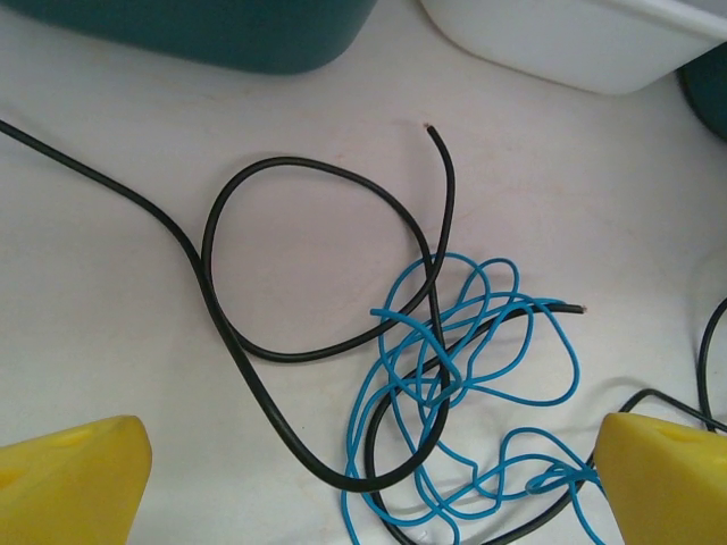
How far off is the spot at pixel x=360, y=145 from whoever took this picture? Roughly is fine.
The spot at pixel x=360, y=145 lies at roughly 7 in from the camera.

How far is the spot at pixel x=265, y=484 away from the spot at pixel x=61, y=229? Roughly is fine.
Measured point to point, the spot at pixel x=265, y=484 and the spot at pixel x=61, y=229 are 4 in apart.

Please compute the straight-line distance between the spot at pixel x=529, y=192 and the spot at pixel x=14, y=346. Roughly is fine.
Going straight from the spot at pixel x=529, y=192 to the spot at pixel x=14, y=346 covers 8 in.

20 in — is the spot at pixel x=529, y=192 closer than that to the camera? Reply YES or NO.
YES

